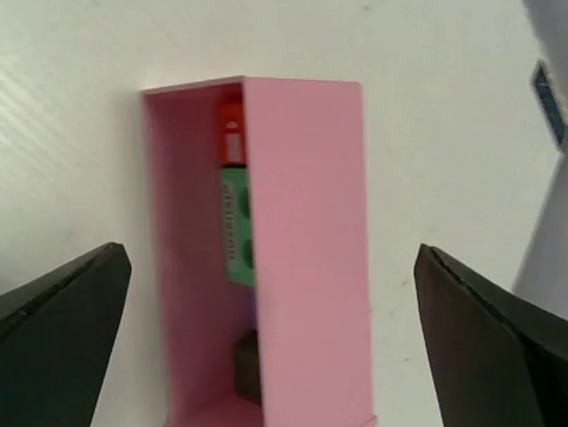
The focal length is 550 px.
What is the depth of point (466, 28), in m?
0.43
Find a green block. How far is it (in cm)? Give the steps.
Pixel: (232, 178)
Endpoints: (233, 168), (240, 283)
Apparent span = √((240 − 233)² + (283 − 168)²) = 115 px
True span ≈ 5.9 cm
Distance from the camera = focal length × true span / apparent span = 550 × 5.9 / 115 = 28.2 cm
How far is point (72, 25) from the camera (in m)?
0.22
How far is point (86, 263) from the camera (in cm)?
12.4
